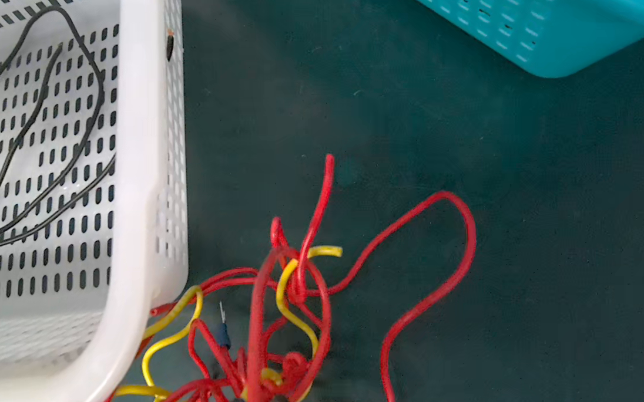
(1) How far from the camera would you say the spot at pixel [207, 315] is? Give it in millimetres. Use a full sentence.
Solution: In this image, the depth of the spot at pixel [207, 315] is roughly 211 mm.
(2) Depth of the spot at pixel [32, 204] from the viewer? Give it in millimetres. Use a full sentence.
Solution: The distance from the camera to the spot at pixel [32, 204] is 232 mm.
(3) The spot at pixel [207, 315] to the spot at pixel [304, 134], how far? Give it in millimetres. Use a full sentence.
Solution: distance from the spot at pixel [207, 315] to the spot at pixel [304, 134] is roughly 109 mm
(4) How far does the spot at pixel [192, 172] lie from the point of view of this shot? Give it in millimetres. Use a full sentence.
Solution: The camera depth at the spot at pixel [192, 172] is 231 mm.
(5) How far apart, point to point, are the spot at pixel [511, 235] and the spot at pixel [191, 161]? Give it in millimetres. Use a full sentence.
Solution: Taking depth into account, the spot at pixel [511, 235] and the spot at pixel [191, 161] are 173 mm apart.
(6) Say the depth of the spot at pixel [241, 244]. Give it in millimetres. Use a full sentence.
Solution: From the lens, the spot at pixel [241, 244] is about 218 mm away.
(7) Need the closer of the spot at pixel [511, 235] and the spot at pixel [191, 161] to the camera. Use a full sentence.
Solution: The nearer to the camera, of the spot at pixel [511, 235] and the spot at pixel [191, 161], is the spot at pixel [511, 235].
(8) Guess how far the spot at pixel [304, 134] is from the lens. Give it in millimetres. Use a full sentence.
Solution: The spot at pixel [304, 134] appears at a camera distance of 228 mm.
